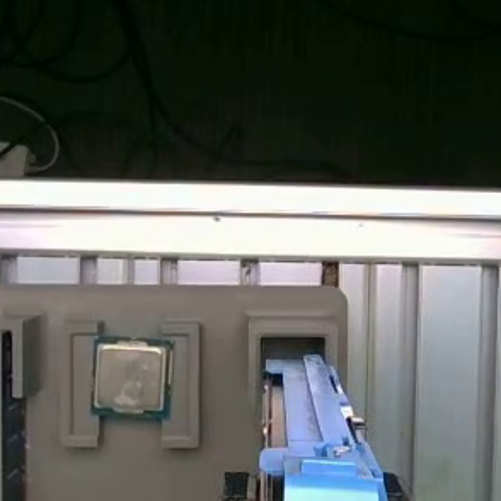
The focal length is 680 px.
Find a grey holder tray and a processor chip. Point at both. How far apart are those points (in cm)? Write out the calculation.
Grey holder tray: at (213, 338), depth ≈ 32.5 cm
Processor chip: at (130, 377), depth ≈ 31.3 cm
Offset in the image plane ≈ 4.1 cm
Depth offset = 32.5 − 31.3 = 1.2 cm
Total distance = √(offset in the image plane² + depth offset²) = √(4.1² + 1.2²) = 4.3 cm
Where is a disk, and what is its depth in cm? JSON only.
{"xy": [312, 413], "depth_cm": 19.2}
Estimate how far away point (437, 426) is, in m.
0.336
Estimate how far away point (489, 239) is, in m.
0.335
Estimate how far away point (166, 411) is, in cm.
31.5
